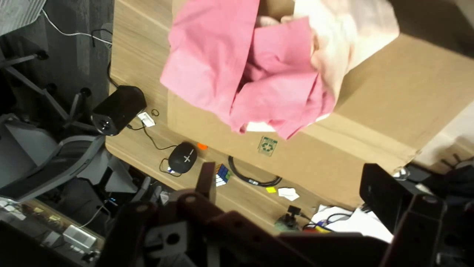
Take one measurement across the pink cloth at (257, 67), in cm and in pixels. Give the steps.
Physical size ≈ 21.0 cm
Endpoints: (170, 50), (321, 80)
Apparent size = √((321 - 170)² + (80 - 50)²) = 154 px
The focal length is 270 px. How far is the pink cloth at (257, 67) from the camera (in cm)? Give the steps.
Depth = focal length · physical size / apparent size = 270 · 21.0 / 154 = 36.8 cm
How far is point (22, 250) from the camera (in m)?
2.416
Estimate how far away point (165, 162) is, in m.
1.215
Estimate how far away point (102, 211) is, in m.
2.796
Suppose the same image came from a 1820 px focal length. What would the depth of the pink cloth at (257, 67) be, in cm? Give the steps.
Depth = focal length · physical size / apparent size = 1820 · 21.0 / 154 = 248.2 cm
